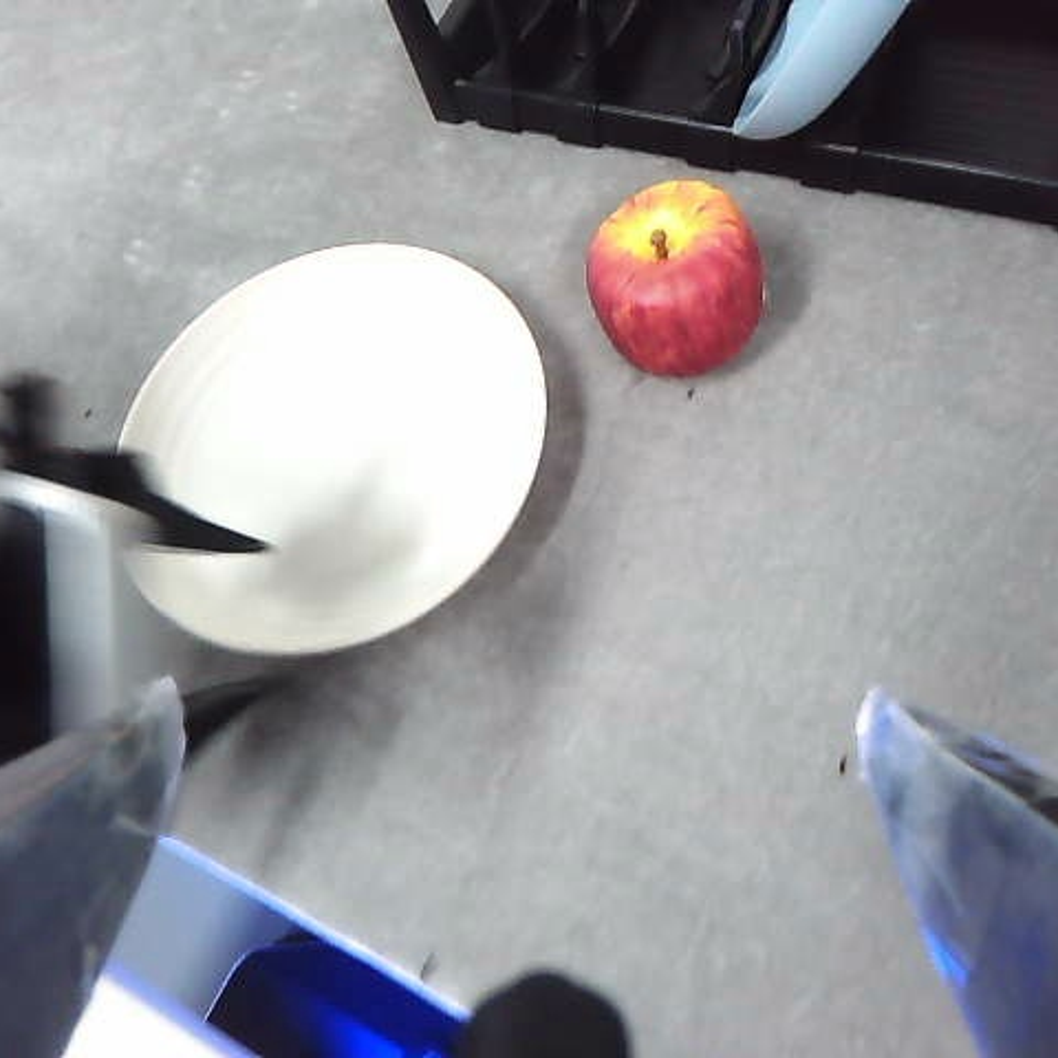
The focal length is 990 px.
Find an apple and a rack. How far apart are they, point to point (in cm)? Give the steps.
Apple: pixel (675, 274), depth ≈ 37.5 cm
Rack: pixel (959, 111), depth ≈ 44.5 cm
Offset across the image ≈ 16.3 cm
Depth offset = 44.5 - 37.5 = 7.0 cm
Straight-line distance = sqrt(offset across the image^2 + depth offset^2) = sqrt(16.3^2 + 7.0^2) = 17.7 cm
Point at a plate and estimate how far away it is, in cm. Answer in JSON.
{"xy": [347, 413], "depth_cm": 46.3}
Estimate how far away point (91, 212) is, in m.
0.561
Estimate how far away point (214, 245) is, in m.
0.528
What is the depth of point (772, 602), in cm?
37.9
